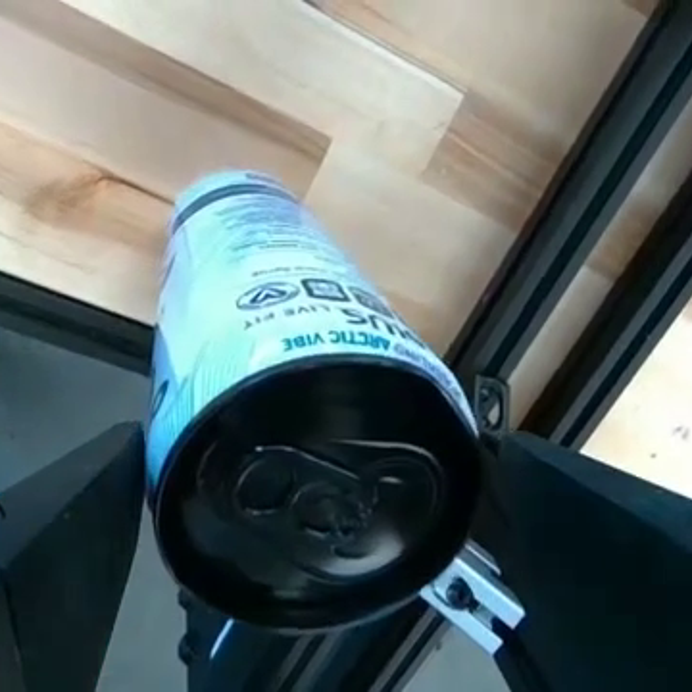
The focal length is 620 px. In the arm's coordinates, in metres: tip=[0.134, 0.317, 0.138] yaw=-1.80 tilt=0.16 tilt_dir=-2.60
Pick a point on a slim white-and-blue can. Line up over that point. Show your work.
Slim white-and-blue can: at (287, 327)
Spot straight below the gripper: (336, 453)
Offset right in the image ≈ -0.009 m
Offset up in the image ≈ 0.026 m
Image right, in the arm's axes = (cos(yaw), sin(yaw)) = (cos(-1.80), sin(-1.80)) = (-0.227, -0.974)
Image up, in the arm's axes = (-sin(yaw), cos(yaw)) = (0.974, -0.227)
Move = offset right * image right + offset up * image up = -0.009 * (-0.227, -0.974) + 0.026 * (0.974, -0.227) = (0.027, 0.003) m
Target = tip + move = (0.134, 0.317) + (0.027, 0.003) = (0.161, 0.320) m
Distance to move = sqrt(0.027^2 + 0.003^2) = 0.027 m
Lined up already (within 0.02 m)? 0.027 >= 0.02, so no
